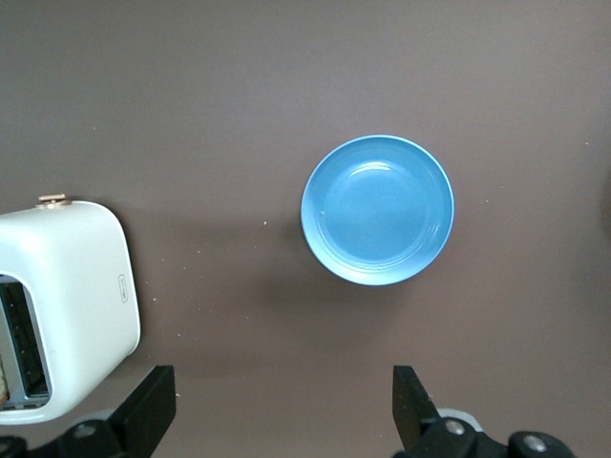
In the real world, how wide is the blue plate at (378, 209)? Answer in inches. 7.8
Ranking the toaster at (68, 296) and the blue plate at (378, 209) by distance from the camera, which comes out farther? blue plate
